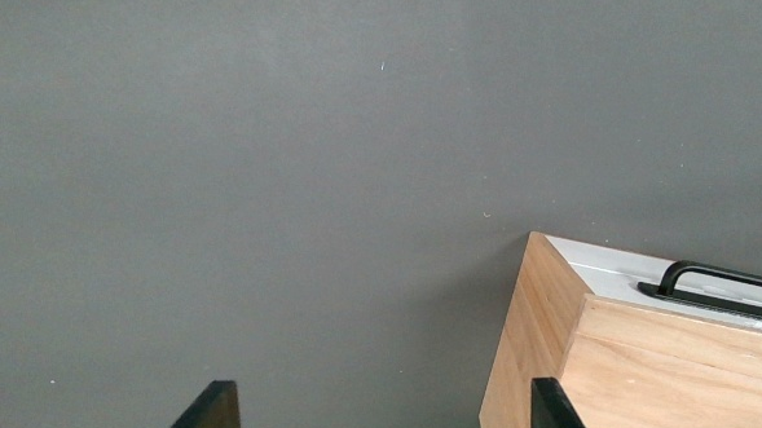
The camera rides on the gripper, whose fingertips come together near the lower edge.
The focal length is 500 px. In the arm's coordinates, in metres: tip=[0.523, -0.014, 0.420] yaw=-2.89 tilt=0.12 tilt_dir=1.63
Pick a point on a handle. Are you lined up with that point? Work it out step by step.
Handle: pixel (725, 273)
Going straight down, the gripper lands at: (416, 200)
Gap right in the picture ≈ 0.267 m
Gap up in the picture ≈ -0.042 m
Picture right, in the arm's axes = (cos(yaw), sin(yaw)) = (cos(-2.89), sin(-2.89)) = (-0.969, -0.249)
Picture up, in the arm's axes = (-sin(yaw), cos(yaw)) = (0.249, -0.969)
Move = gap right × picture right + gap up × picture up = 0.267 × (-0.969, -0.249) + (-0.042) × (0.249, -0.969) = (-0.269, -0.026) m
Goal = tip + move = (0.523, -0.014) + (-0.269, -0.026) = (0.254, -0.040) m
Length of the move = √((-0.269)² + (-0.026)²) = 0.270 m
Lined up (within 0.02 m)? 0.270 ≥ 0.02, so no
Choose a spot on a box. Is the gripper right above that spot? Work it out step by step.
Box: pixel (673, 405)
Going straight down, the gripper lands at: (416, 200)
Gap right in the picture ≈ 0.210 m
Gap up in the picture ≈ -0.139 m
Picture right, in the arm's axes = (cos(yaw), sin(yaw)) = (cos(-2.89), sin(-2.89)) = (-0.969, -0.249)
Picture up, in the arm's axes = (-sin(yaw), cos(yaw)) = (0.249, -0.969)
Move = gap right × picture right + gap up × picture up = 0.210 × (-0.969, -0.249) + (-0.139) × (0.249, -0.969) = (-0.238, 0.082) m
Goal = tip + move = (0.523, -0.014) + (-0.238, 0.082) = (0.285, 0.068) m
Length of the move = √((-0.238)² + 0.082²) = 0.252 m
Lined up (within 0.02 m)? 0.252 ≥ 0.02, so no
